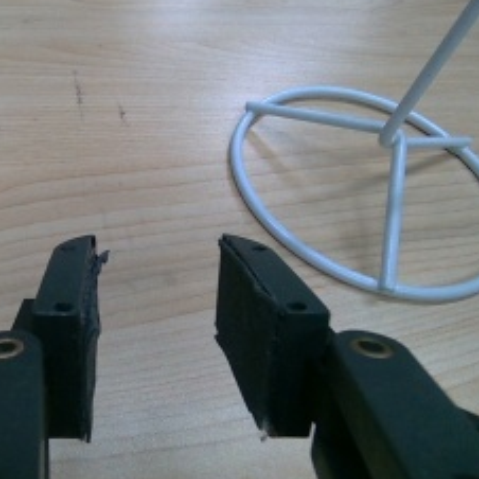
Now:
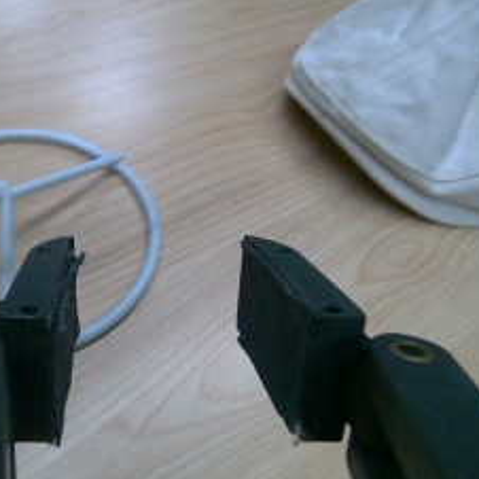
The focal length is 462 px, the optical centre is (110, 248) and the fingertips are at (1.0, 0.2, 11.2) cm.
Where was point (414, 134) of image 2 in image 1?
out of view
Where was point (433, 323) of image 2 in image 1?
out of view
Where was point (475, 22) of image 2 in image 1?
out of view
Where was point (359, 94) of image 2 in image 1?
out of view
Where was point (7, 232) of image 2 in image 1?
[401, 173]
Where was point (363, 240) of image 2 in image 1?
out of view
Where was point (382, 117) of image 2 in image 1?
out of view
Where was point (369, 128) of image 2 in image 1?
out of view
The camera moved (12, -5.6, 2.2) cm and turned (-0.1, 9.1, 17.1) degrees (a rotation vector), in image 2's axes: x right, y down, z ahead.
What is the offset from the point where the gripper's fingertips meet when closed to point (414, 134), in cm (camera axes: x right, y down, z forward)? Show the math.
Match in image 1: out of view, so can't triangulate
Estimated depth ≈ 22.5 cm
Right of the camera ≈ 15.0 cm
Down from the camera ≈ -5.6 cm
From the fingertips = (right, down, depth) − fingertips = (15.0, -5.6, 22.5) − (1.0, 0.2, 11.2) = (14.0, -5.8, 11.3) cm
Between the fingers? no
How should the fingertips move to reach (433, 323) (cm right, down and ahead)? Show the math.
Match in image 1: out of view, so can't triangulate
Estimated depth ≈ 20.3 cm
Right of the camera ≈ 14.4 cm
Down from the camera ≈ 3.3 cm
From the fingertips = (right, down, depth) − fingertips = (14.4, 3.3, 20.3) − (1.0, 0.2, 11.2) = (13.4, 3.1, 9.1) cm
Between the fingers? no
